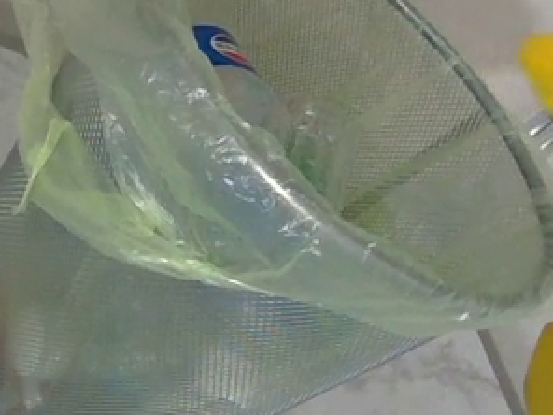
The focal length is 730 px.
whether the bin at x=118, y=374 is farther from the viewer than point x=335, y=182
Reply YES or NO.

NO

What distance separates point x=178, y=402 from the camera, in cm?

around 36.4 cm

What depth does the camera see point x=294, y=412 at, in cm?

around 61.5 cm

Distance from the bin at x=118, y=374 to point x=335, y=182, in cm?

around 21.3 cm

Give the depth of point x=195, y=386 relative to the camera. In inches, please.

around 13.8 in

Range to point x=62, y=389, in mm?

around 379 mm

